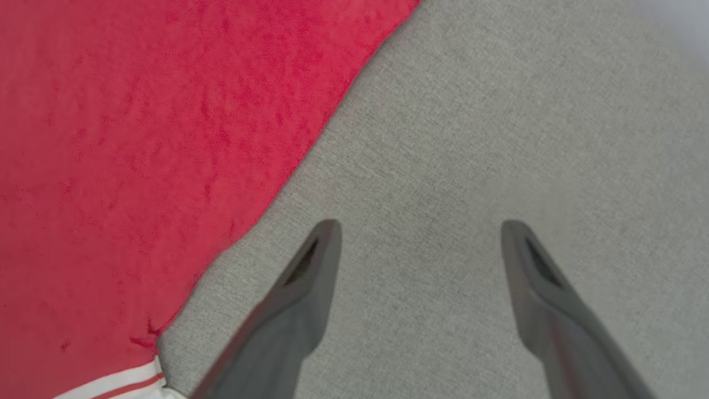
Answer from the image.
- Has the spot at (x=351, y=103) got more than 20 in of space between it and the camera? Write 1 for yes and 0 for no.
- 0
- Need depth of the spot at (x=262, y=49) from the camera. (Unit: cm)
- approximately 24.6 cm
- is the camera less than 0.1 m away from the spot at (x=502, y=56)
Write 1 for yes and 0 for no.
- 0
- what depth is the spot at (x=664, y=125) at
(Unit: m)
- approximately 0.277 m
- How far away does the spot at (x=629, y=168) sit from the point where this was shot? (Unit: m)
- approximately 0.270 m
